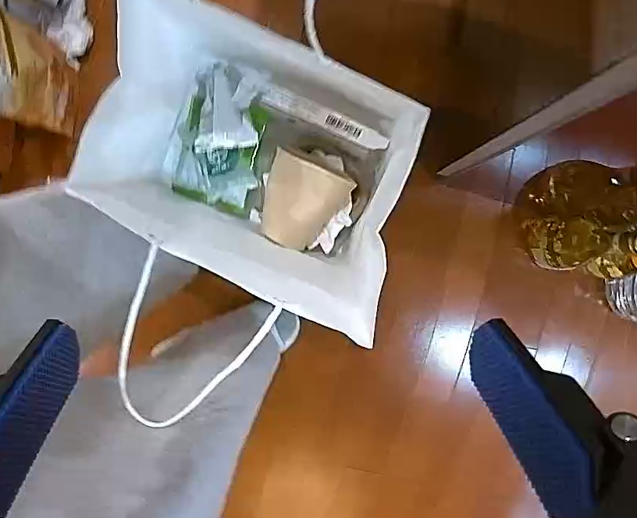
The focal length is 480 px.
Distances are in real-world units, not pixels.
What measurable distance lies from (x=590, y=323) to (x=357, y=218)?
60.3cm

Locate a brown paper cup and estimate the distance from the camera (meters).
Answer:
(302, 204), 0.471 meters

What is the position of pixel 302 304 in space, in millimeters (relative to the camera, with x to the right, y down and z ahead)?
(-11, 31, 330)

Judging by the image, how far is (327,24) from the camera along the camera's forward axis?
30.95 inches

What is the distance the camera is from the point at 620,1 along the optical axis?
21.6 centimetres

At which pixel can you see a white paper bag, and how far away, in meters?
(146,62), 0.348 meters

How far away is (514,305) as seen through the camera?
2.664 ft

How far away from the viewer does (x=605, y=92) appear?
0.822 feet

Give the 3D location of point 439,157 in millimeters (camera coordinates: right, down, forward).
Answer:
(209, -170, 798)

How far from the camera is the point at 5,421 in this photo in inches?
2.83

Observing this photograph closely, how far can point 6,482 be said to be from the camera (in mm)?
69

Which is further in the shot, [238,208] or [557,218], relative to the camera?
[557,218]

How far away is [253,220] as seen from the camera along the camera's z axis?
50.6 centimetres

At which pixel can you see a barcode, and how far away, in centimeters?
[330,118], 46.2 centimeters

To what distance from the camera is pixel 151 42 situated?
0.339 metres

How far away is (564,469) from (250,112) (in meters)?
0.456

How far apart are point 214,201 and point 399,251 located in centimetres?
40.0

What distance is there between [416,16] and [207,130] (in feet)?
1.705

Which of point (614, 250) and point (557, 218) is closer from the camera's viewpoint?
point (614, 250)
